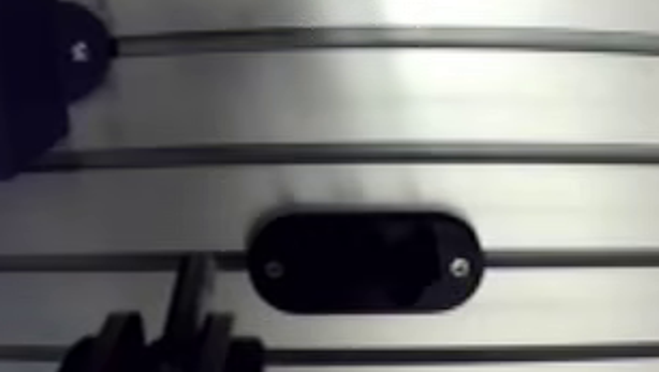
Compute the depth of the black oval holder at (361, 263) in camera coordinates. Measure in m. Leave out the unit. 0.351
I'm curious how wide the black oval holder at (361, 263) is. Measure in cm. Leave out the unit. 4.5
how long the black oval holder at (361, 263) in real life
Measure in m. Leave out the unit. 0.104
